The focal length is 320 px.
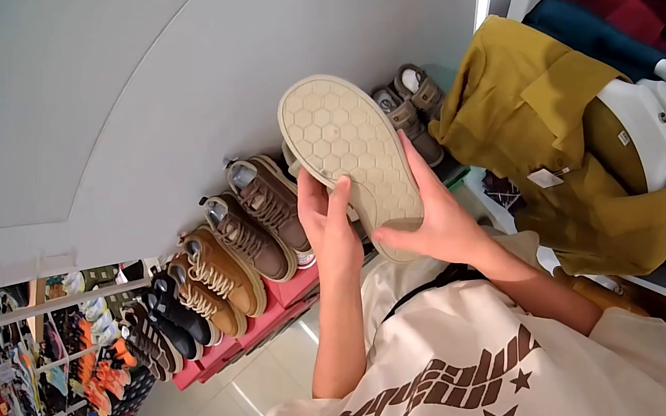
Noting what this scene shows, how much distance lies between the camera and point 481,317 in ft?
1.008

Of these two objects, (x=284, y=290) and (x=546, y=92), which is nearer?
(x=546, y=92)

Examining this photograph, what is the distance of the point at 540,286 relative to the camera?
324 mm

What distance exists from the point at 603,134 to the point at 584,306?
22.7cm

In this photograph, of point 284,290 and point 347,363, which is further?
point 284,290

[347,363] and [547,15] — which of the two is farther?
[347,363]

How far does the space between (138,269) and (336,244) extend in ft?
2.852

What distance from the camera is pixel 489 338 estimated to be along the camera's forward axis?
0.278 metres

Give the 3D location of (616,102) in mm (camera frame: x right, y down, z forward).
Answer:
(258, -116, 201)

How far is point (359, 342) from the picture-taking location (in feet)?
1.379

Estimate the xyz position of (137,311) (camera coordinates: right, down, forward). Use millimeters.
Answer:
(-666, 302, 872)

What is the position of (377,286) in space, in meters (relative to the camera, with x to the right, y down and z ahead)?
(0.085, 0.154, 0.609)

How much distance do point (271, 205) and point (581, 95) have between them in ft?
1.893

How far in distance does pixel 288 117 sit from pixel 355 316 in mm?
270

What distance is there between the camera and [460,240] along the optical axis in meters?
0.345

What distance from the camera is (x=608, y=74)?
199 mm

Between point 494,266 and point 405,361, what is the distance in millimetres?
157

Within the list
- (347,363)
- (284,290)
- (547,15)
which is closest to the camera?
(547,15)

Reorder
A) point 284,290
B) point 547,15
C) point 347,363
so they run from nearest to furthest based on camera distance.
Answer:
point 547,15
point 347,363
point 284,290

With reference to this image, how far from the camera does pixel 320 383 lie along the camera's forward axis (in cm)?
41.9

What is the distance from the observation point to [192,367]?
2.889 ft

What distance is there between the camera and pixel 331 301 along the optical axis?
0.389 meters

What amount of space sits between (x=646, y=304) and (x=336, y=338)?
0.943 meters
